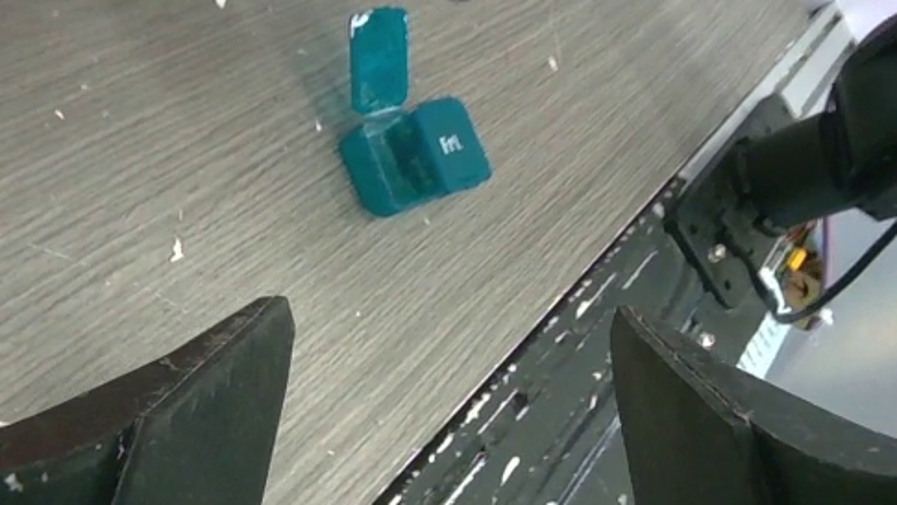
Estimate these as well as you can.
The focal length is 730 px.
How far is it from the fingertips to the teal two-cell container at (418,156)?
around 159 mm
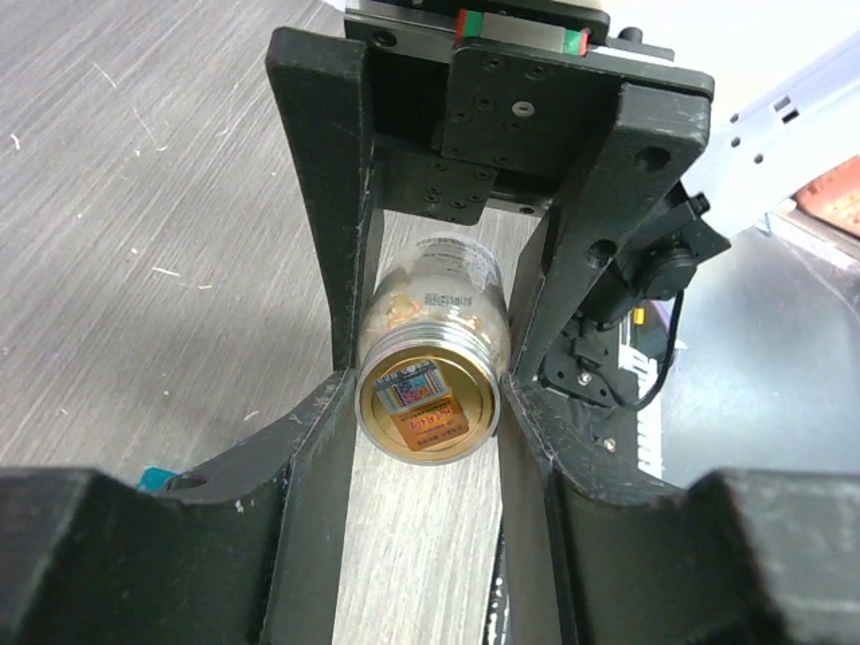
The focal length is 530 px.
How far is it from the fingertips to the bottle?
around 18 mm
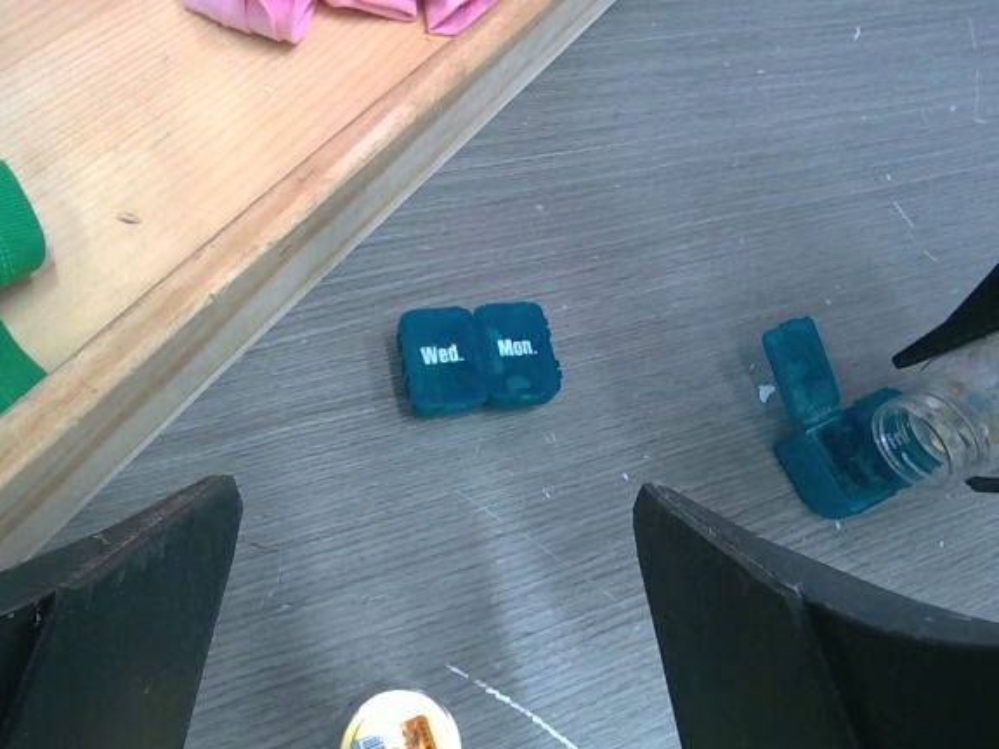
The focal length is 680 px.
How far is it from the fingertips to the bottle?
around 192 mm
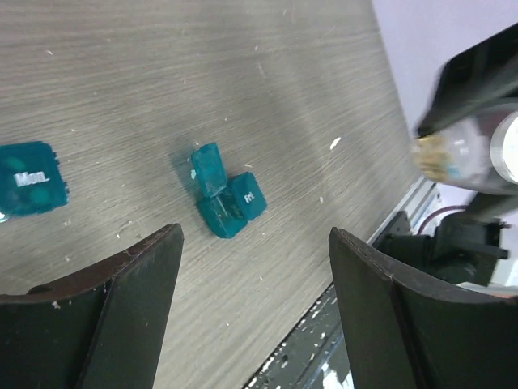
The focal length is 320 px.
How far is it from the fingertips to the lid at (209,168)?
around 117 mm
